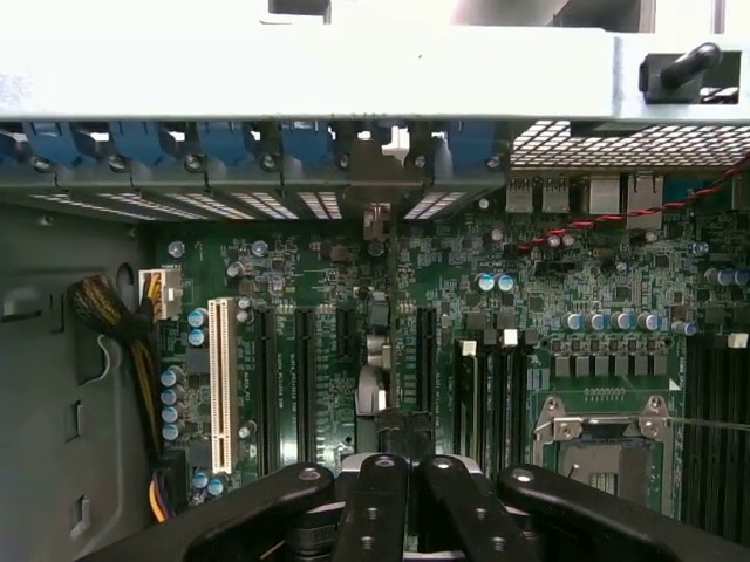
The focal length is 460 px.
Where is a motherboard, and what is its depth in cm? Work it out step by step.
Pixel: (540, 351)
Opposite edges: (159, 336), (688, 349)
Apparent span = sqrt((688 - 159)**2 + (349 - 336)**2) = 529 px
Real span ~ 27.5 cm
Depth = focal length * real span / apparent span = 460 * 27.5 / 529 = 23.9 cm
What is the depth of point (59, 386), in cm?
16.8
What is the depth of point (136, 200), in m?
0.153
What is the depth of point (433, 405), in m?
0.236
